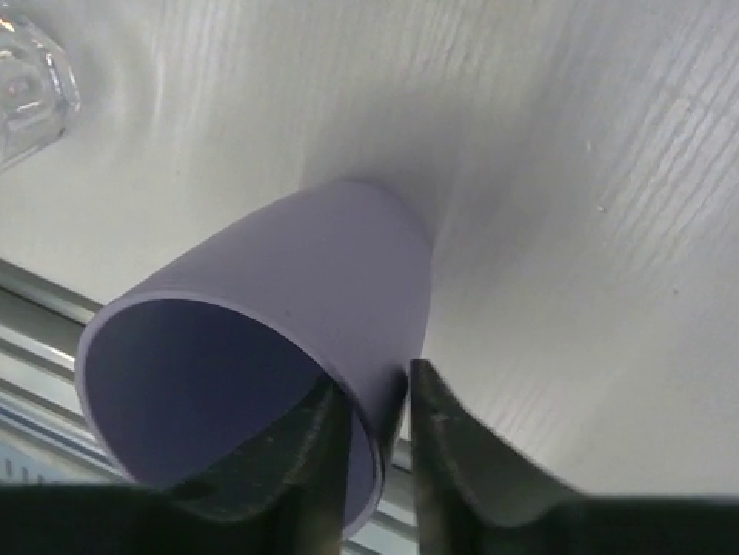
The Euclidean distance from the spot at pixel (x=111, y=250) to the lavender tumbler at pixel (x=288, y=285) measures 7 inches.
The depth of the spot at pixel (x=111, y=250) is 11 inches.
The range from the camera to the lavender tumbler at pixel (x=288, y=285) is 5 inches.
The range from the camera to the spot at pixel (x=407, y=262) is 7 inches.
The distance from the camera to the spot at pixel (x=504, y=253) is 8 inches.
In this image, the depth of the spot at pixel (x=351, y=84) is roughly 8 inches.
